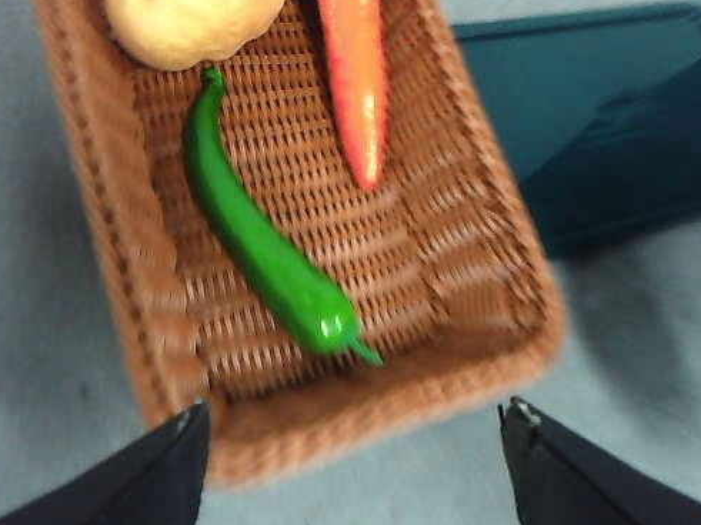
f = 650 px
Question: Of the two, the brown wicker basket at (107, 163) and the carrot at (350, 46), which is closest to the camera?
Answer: brown wicker basket

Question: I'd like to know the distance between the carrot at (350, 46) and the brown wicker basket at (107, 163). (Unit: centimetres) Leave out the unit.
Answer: 14

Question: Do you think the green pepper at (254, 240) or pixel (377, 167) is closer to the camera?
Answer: green pepper at (254, 240)

